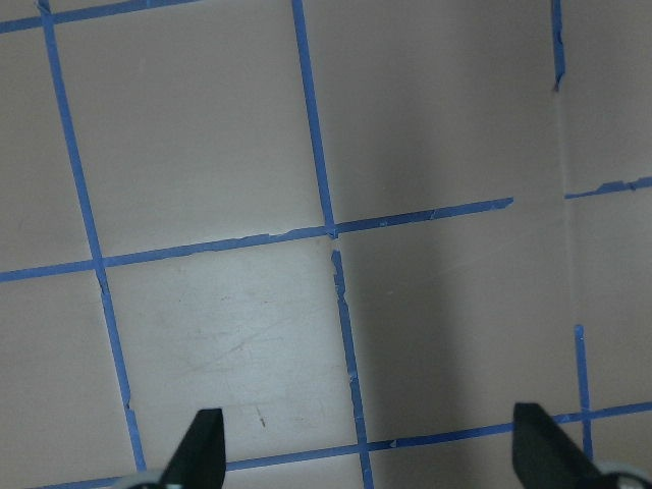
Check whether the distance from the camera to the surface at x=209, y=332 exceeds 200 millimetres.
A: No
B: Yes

B

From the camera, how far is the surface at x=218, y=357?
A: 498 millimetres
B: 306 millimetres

A

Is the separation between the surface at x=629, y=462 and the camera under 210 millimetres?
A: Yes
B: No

B

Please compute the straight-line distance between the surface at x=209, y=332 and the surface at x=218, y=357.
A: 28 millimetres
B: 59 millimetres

A

